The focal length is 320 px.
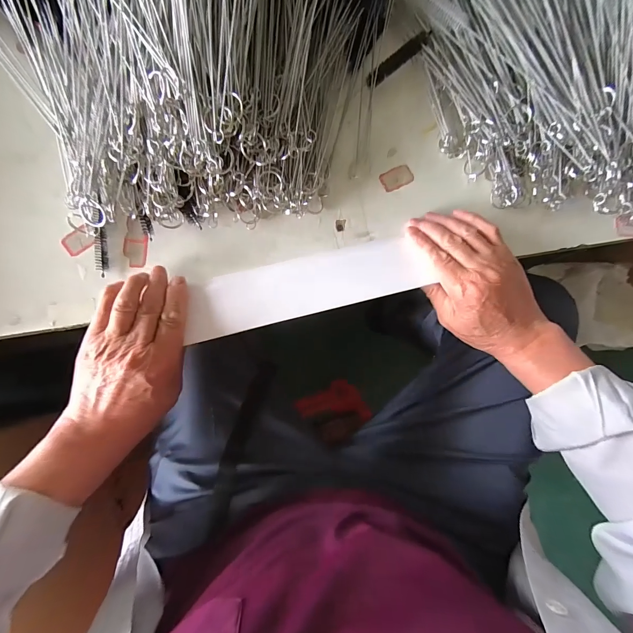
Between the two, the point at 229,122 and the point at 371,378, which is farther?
the point at 371,378

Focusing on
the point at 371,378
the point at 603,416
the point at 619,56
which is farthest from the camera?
the point at 371,378

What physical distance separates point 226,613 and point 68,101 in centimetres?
43.7

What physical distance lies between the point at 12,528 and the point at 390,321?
27.05 inches

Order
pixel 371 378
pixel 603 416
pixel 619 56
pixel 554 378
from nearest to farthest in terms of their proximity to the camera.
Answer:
pixel 603 416 < pixel 554 378 < pixel 619 56 < pixel 371 378

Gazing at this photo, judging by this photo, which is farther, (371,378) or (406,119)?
(371,378)

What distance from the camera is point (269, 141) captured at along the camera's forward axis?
0.297m

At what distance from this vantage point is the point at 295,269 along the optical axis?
33.6 centimetres

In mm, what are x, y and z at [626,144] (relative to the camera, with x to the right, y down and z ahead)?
(318, -176, 327)

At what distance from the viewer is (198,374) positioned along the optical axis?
1.440ft

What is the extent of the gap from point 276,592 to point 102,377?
0.209 m

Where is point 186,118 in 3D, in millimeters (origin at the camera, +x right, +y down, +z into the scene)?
(-109, -167, 269)

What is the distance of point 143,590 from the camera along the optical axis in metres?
0.293

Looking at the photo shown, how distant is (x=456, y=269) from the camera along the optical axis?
298 millimetres

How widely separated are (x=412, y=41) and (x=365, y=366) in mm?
606

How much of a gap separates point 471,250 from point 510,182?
0.106 meters

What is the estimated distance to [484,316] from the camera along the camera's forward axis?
295 millimetres

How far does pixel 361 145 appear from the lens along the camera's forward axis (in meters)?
0.349

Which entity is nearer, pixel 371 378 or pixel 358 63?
pixel 358 63

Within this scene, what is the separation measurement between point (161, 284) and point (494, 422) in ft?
1.271

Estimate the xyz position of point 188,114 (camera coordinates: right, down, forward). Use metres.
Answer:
(-0.107, -0.169, 0.268)

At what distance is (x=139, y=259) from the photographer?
32.3 centimetres

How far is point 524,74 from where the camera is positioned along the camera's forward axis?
1.127 ft
